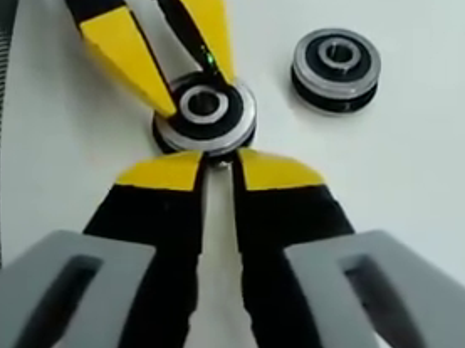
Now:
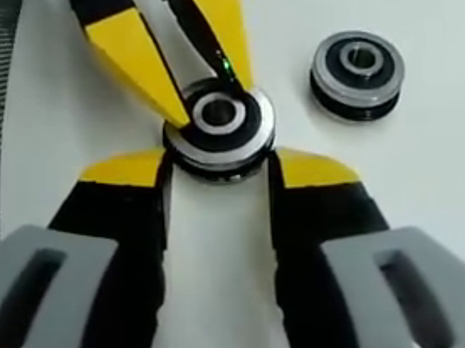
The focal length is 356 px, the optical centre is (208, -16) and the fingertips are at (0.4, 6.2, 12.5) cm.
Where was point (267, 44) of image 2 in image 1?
[250, 40]
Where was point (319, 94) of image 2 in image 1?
[299, 87]
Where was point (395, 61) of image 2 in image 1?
[372, 56]
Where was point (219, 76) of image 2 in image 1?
[204, 70]
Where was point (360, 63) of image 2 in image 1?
[337, 57]
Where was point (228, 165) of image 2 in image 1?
[212, 152]
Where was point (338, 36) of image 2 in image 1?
[317, 32]
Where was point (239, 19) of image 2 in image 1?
[223, 17]
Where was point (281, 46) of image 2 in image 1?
[263, 42]
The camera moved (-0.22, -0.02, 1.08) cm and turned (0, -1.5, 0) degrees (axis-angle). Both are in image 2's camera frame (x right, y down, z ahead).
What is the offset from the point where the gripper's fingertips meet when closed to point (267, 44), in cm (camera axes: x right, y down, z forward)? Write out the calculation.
In image 1: (250, 40)
Lens distortion: small
Corrected for the turn = (250, 40) rotated by (0, 1.5, 0) degrees = (259, 40)
Parallax in x = 259 - 267 = -8 px, too small to triangulate
Estimated depth ≈ 18.1 cm
Right of the camera = (x - centre x) · depth / focal length = (267 - 208) · 18.1 / 356 = 3.0 cm
Down from the camera = (y - centre y) · depth / focal length = (44 - (-16)) · 18.1 / 356 = 3.1 cm
From the fingertips = (right, down, depth) - fingertips = (3.0, 3.1, 18.1) - (0.4, 6.2, 12.5) = (2.6, -3.1, 5.6) cm
Between the fingers? no
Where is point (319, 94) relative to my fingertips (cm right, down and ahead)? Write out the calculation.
In image 1: (299, 87)
Lens distortion: too large to triangulate
Estimated depth ≈ 13.8 cm
Right of the camera ≈ 4.6 cm
Down from the camera ≈ 4.6 cm
From the fingertips = (right, down, depth) - fingertips = (4.6, 4.6, 13.8) - (0.4, 6.2, 12.5) = (4.2, -1.6, 1.3) cm
Between the fingers? maybe
